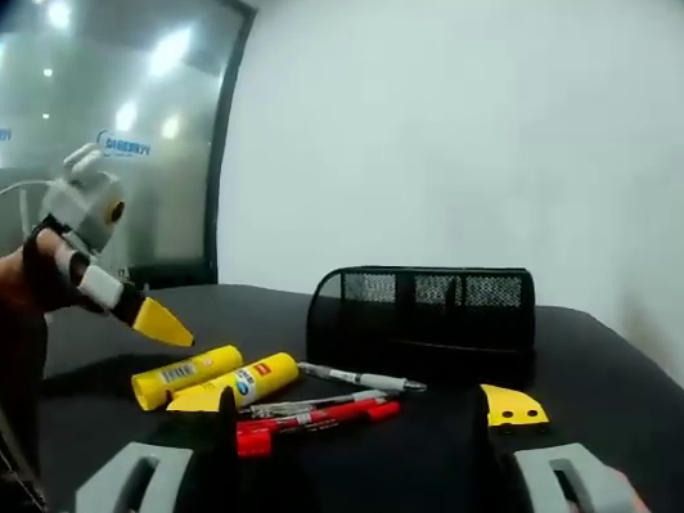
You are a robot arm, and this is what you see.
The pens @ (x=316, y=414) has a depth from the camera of 6.3 inches.
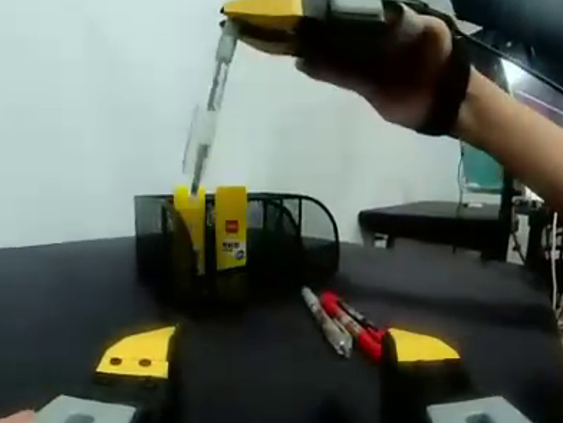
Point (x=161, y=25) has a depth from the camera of 21.6 inches.
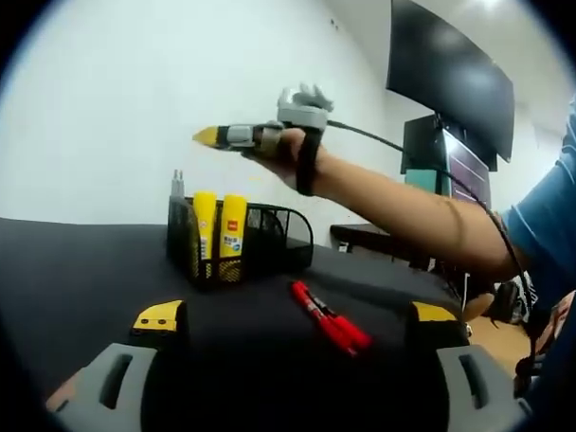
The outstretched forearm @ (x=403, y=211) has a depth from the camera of 7.9 inches.
